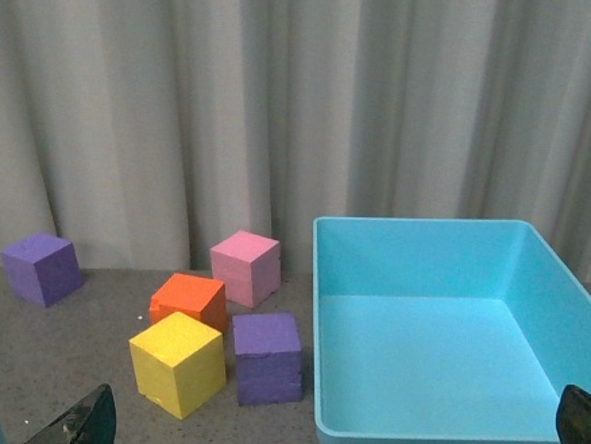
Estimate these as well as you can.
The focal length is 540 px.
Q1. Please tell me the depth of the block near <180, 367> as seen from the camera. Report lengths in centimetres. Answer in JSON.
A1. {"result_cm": 44.9}

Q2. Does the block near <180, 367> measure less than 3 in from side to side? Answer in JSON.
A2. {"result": false}

